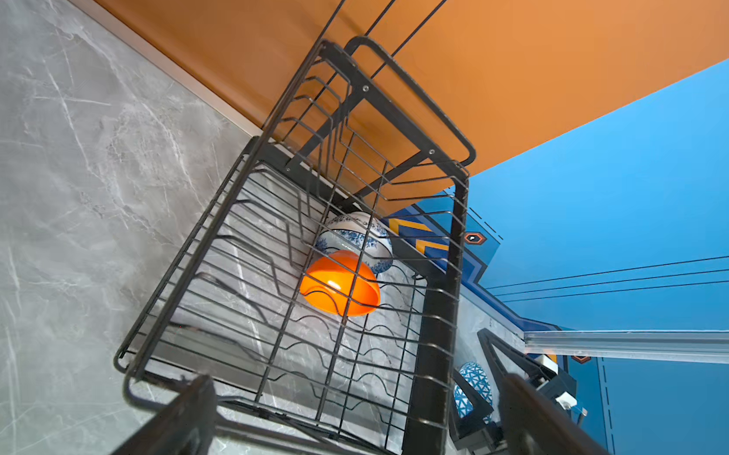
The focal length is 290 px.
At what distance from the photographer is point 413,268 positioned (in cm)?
56.9

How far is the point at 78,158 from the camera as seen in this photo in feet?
1.05

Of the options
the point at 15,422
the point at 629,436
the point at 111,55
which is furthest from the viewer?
the point at 629,436

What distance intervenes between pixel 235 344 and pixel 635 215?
0.57 metres

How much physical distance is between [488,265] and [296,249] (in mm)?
416

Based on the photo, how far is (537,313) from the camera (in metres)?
0.75

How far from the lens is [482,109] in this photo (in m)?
0.36

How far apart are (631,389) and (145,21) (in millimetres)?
1102

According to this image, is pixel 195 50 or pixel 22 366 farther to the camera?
pixel 195 50

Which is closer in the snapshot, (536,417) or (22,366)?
(536,417)

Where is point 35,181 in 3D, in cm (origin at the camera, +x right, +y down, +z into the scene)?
(-33.9, -4.4, 29.6)

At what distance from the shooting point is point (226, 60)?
405 mm

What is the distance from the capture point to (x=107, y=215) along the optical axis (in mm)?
325

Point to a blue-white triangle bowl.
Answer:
(479, 378)

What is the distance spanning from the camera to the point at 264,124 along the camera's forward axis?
0.49 meters

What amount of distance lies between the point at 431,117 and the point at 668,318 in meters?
0.64

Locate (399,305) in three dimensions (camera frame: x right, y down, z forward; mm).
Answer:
(65, 138, 558)

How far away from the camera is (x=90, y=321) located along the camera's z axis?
29.6cm
